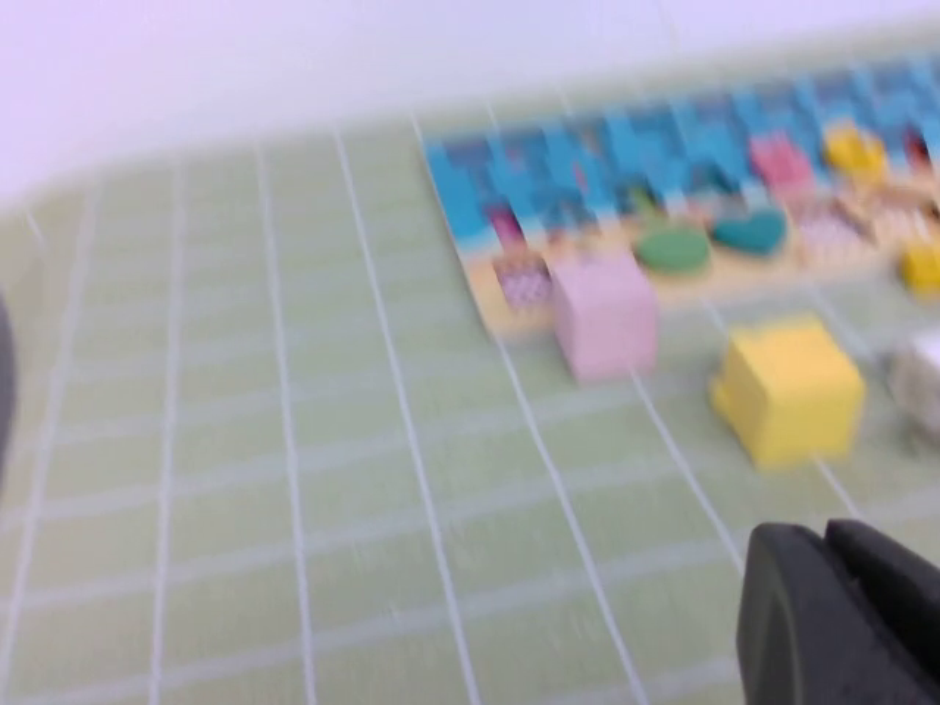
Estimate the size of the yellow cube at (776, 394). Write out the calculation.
Physical span ~ 5.6 cm
Opposite edges: (714, 405), (863, 380)
Span in the image = sqrt((863 - 714)**2 + (405 - 380)**2) = 151 px
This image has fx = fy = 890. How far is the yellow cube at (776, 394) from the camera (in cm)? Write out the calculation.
Distance from the camera = focal length * physical span / span in the image = 890 * 5.6 / 151 = 33.0 cm
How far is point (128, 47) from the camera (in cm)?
51.6
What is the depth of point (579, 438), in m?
0.34
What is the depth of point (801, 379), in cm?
30.8
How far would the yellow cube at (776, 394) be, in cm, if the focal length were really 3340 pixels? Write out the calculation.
Distance from the camera = focal length * physical span / span in the image = 3340 * 5.6 / 151 = 123.9 cm
